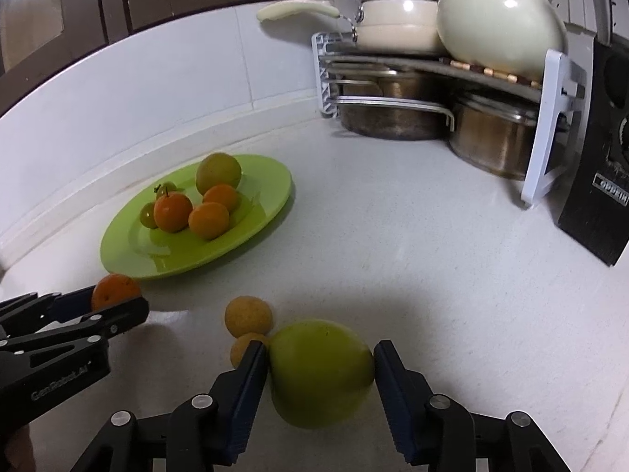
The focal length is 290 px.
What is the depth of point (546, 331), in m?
0.146
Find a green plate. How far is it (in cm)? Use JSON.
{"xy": [134, 250], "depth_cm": 24.0}
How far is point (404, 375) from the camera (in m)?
0.087
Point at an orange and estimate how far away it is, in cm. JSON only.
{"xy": [208, 219], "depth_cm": 22.3}
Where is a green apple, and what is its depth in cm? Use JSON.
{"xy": [320, 362], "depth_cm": 9.9}
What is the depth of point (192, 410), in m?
0.067
